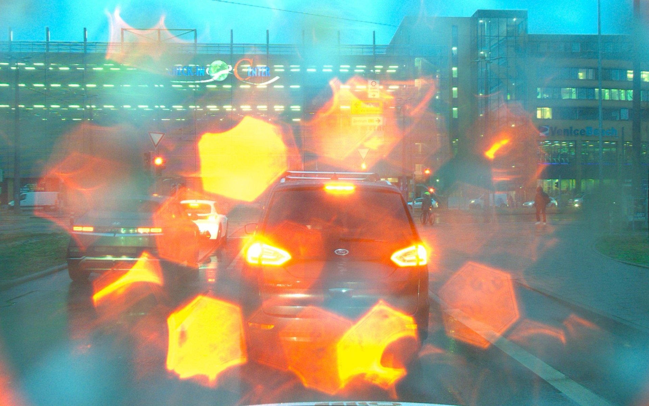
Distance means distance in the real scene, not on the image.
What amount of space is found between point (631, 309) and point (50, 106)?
8582cm

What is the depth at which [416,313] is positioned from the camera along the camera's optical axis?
4.74 meters

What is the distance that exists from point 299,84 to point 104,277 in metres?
18.7

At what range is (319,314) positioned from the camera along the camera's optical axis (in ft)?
15.2

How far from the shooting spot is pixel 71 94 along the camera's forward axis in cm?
7965

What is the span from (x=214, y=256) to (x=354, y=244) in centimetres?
1361

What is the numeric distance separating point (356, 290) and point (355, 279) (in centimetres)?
9

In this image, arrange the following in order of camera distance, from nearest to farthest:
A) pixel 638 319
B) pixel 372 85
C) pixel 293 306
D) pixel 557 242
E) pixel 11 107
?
pixel 293 306
pixel 638 319
pixel 557 242
pixel 372 85
pixel 11 107

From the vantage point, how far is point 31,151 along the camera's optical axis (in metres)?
79.6

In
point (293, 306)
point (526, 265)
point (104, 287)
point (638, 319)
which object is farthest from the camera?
point (526, 265)

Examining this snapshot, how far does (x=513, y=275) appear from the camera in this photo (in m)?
10.6

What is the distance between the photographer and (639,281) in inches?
365

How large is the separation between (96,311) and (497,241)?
11.9 m

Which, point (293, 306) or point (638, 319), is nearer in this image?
point (293, 306)

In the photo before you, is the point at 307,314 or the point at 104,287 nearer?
the point at 307,314

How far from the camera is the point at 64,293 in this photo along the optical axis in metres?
9.18

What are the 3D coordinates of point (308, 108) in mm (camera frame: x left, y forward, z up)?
(1056, 27190, 4351)

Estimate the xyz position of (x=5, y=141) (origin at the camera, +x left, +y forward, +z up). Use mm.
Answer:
(47179, 79385, 8012)

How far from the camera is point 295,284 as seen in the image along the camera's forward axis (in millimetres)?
4642

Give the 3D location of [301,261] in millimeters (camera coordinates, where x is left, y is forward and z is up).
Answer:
(246, 4696, -501)

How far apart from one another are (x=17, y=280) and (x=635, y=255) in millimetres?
12844

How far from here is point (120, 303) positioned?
956 centimetres

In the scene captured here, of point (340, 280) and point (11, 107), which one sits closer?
point (340, 280)
